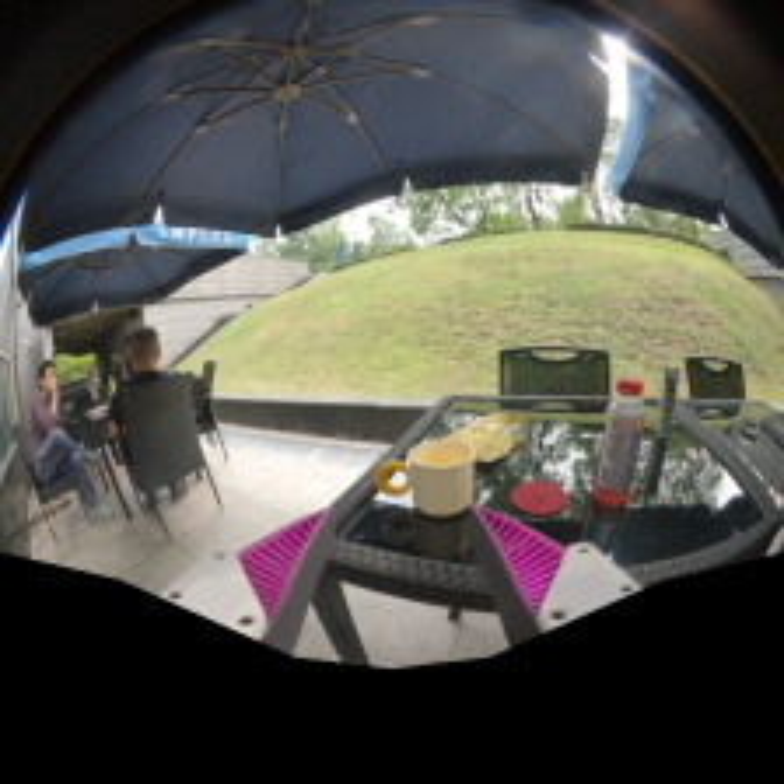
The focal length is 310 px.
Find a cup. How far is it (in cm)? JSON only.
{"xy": [439, 474], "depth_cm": 37.5}
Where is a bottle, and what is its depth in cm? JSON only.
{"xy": [624, 428], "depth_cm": 31.0}
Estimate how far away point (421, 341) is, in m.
3.762
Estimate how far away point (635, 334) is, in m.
2.694
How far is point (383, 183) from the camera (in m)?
1.852
